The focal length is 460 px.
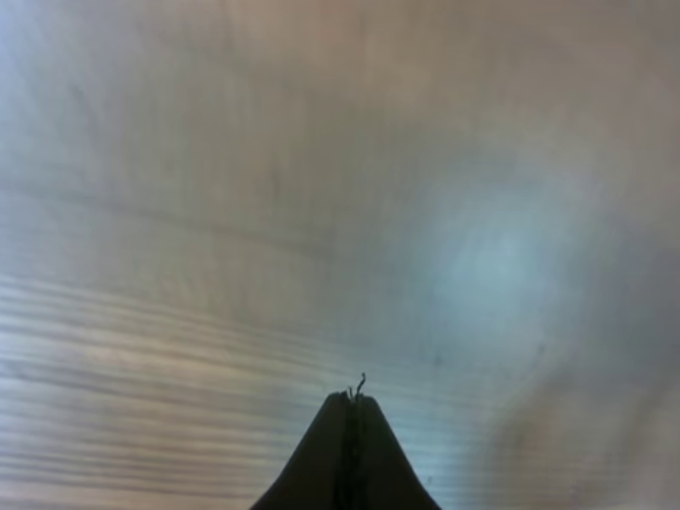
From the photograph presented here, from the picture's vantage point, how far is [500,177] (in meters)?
0.256

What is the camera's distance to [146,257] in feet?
0.658

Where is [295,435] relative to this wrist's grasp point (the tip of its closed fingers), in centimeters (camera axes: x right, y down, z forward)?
(-2.6, 6.3, 15.2)

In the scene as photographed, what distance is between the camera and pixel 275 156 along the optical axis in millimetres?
210

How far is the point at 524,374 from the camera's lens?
0.298m

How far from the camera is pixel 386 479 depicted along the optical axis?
0.061 m

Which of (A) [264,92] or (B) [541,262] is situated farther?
(B) [541,262]

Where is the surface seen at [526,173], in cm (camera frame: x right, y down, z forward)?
(10.8, -4.7, 26.1)

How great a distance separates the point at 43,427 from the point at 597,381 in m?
0.340

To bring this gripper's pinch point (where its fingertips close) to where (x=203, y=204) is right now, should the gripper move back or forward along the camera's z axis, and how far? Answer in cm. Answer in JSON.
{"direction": "forward", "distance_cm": 10.9}

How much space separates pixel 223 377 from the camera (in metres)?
0.225

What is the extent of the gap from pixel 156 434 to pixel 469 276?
0.183m

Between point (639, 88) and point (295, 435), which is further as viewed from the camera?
point (639, 88)

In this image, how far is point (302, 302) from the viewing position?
0.758 ft

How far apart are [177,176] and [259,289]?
0.063m

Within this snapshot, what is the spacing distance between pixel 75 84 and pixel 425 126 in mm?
154

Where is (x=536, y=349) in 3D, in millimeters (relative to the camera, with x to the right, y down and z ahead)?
(129, 62, 296)

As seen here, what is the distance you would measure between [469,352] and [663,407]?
0.712 ft

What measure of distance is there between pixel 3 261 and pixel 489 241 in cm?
23.3

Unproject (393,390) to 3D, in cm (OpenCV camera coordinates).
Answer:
(3.1, 7.8, 26.3)

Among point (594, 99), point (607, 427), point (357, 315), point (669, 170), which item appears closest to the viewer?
point (357, 315)

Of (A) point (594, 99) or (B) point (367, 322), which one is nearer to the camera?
(B) point (367, 322)

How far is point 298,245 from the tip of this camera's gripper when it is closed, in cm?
13.6

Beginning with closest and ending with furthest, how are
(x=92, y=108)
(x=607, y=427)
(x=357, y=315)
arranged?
(x=92, y=108) → (x=357, y=315) → (x=607, y=427)

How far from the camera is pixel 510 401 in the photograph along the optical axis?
0.299 m

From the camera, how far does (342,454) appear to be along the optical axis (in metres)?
0.069

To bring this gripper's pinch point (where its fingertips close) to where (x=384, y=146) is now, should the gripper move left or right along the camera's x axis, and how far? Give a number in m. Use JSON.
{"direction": "right", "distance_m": 0.020}
